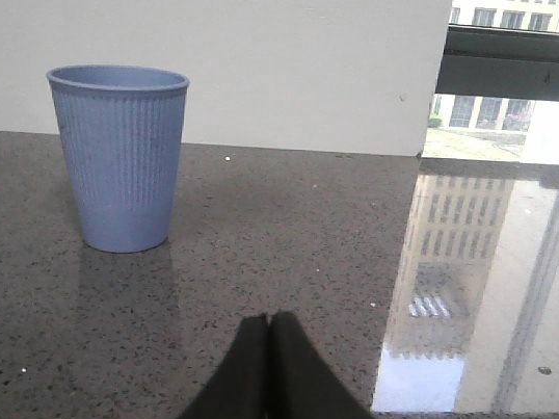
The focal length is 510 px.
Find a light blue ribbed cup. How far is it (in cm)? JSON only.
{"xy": [120, 114], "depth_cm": 28.1}
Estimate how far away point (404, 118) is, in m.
0.578
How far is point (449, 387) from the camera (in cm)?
24.1
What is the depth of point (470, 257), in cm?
37.1
